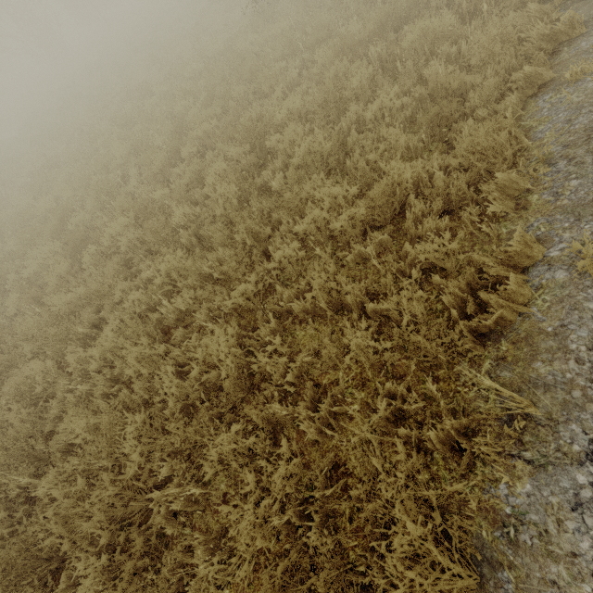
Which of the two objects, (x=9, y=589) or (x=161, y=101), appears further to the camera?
(x=161, y=101)

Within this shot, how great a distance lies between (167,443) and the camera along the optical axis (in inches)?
127

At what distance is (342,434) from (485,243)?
8.11ft

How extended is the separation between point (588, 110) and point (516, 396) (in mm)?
3046

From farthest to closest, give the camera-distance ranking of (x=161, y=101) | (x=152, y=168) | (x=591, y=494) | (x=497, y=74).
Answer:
(x=161, y=101) → (x=152, y=168) → (x=497, y=74) → (x=591, y=494)

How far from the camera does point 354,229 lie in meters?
3.79

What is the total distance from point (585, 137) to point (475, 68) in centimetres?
240

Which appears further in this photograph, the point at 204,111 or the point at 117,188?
the point at 117,188

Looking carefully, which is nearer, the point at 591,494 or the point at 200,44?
the point at 591,494

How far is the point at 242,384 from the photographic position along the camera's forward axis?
336 centimetres

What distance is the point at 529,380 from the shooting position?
2172mm

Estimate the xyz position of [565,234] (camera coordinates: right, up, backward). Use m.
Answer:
(2.27, 0.52, -2.50)

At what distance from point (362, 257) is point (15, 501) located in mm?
5819

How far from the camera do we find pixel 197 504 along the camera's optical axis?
9.96 feet

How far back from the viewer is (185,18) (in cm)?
1786

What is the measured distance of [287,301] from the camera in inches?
144

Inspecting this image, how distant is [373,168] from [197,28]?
1431cm

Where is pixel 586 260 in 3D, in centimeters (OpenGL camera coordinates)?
(205, 25, -209)

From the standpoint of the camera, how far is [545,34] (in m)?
3.81

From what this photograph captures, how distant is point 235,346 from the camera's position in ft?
11.6

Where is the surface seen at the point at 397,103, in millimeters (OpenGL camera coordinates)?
(1517, 2914, -4473)

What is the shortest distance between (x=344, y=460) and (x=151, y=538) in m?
1.97

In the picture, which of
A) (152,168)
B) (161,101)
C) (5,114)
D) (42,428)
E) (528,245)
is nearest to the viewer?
(528,245)
